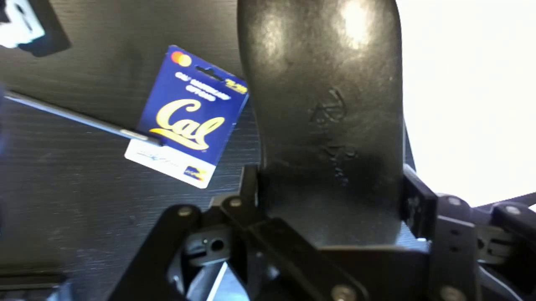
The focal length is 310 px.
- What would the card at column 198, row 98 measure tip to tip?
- Approx. 0.134 m.
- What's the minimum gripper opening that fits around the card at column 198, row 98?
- Approx. 0.094 m.
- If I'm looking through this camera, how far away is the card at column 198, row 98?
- Approx. 0.333 m.
